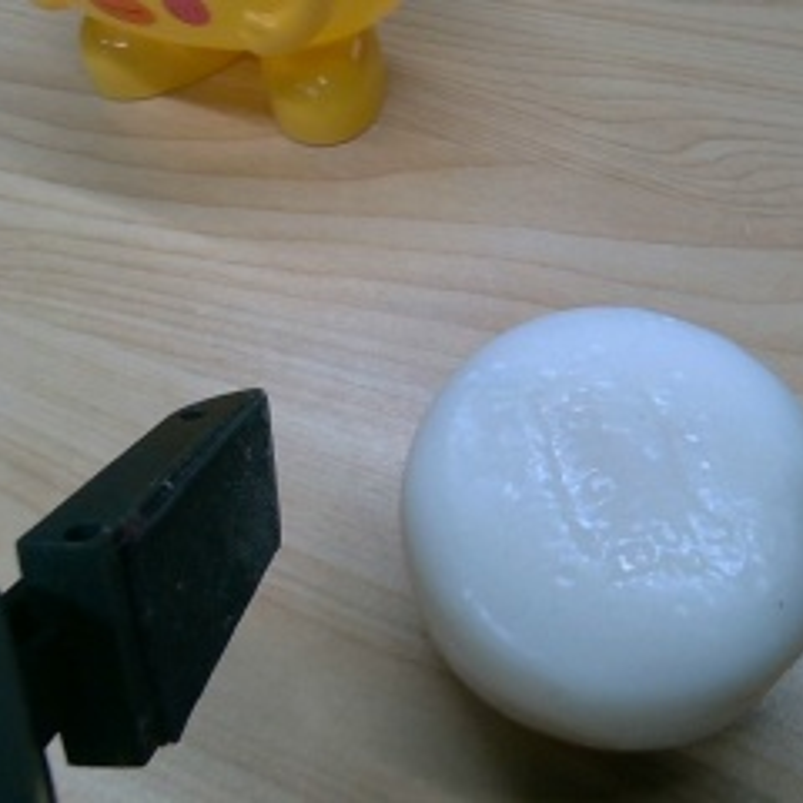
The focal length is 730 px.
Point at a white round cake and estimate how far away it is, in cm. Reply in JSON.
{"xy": [623, 506], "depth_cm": 10.0}
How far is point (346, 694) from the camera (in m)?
0.123
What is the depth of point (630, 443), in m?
0.105
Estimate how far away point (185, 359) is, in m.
0.159
